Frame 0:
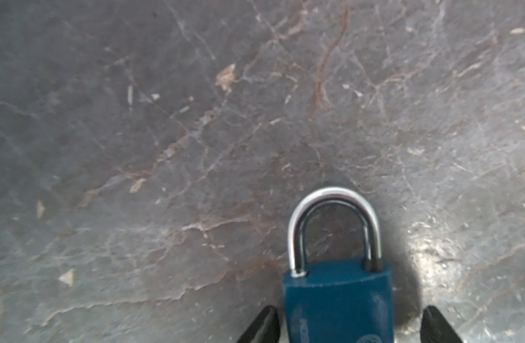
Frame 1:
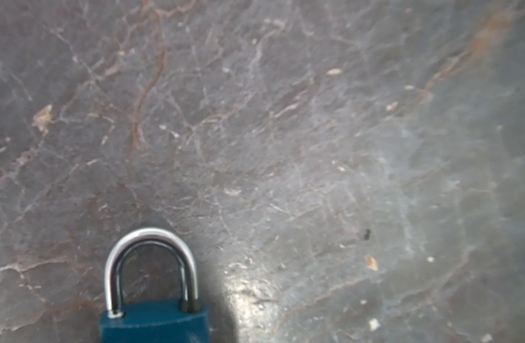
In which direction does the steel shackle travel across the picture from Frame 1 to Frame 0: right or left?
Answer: right
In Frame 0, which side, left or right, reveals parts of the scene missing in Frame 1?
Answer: left
